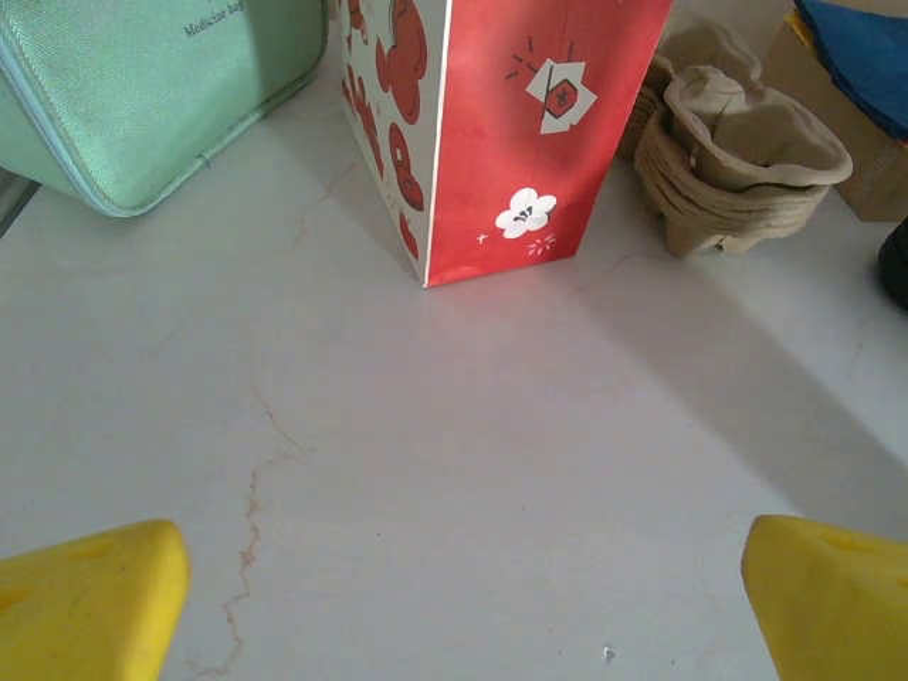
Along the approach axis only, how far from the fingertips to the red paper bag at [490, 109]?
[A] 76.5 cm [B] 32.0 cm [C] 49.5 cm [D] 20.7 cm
[D] 20.7 cm
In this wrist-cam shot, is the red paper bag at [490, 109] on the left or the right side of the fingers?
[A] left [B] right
[B] right
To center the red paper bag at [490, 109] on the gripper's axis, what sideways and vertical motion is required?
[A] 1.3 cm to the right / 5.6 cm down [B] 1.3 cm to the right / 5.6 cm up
[B] 1.3 cm to the right / 5.6 cm up
